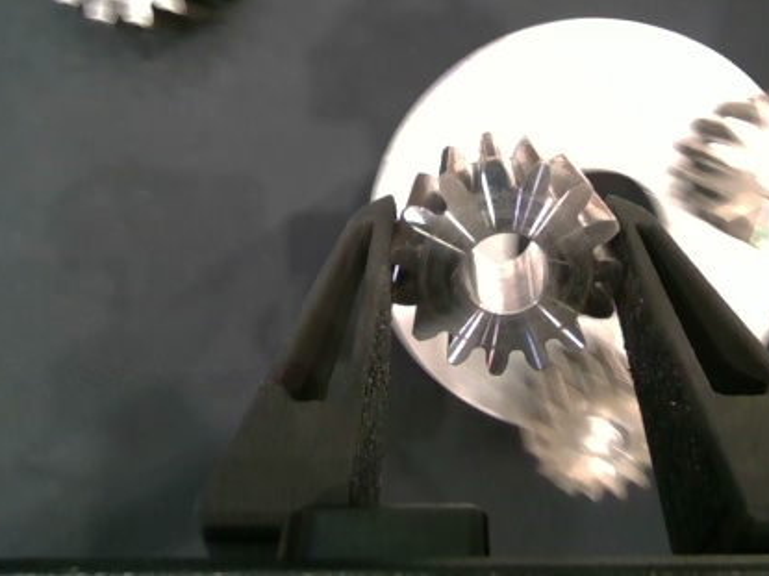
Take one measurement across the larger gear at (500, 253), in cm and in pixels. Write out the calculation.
Real size ≈ 4.0 cm
Endpoints: (472, 350), (532, 147)
Size in the image = √((532 − 472)² + (350 − 147)²) = 212 px
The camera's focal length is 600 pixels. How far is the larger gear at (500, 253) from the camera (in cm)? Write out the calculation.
Depth = focal length × real size ÷ size in the image = 600 × 4.0 ÷ 212 = 11.3 cm
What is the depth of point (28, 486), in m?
0.23
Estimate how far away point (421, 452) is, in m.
0.23
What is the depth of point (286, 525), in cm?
6.1
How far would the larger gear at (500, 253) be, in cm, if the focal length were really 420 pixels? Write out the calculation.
Depth = focal length × real size ÷ size in the image = 420 × 4.0 ÷ 212 = 7.9 cm
